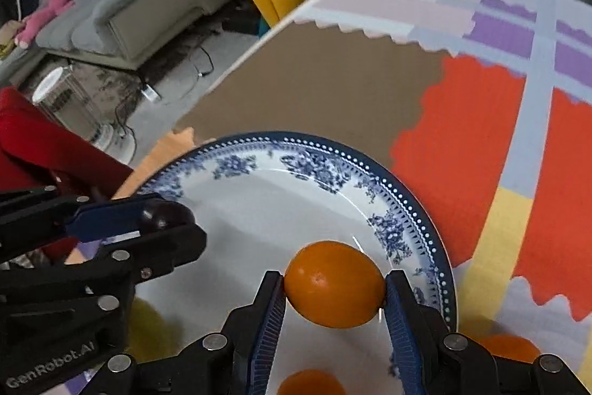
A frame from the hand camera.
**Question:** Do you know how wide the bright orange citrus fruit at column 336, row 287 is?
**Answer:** approx. 35 mm

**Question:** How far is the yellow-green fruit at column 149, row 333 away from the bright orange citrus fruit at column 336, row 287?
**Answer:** approx. 97 mm

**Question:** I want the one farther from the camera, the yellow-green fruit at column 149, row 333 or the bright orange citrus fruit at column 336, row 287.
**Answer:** the yellow-green fruit

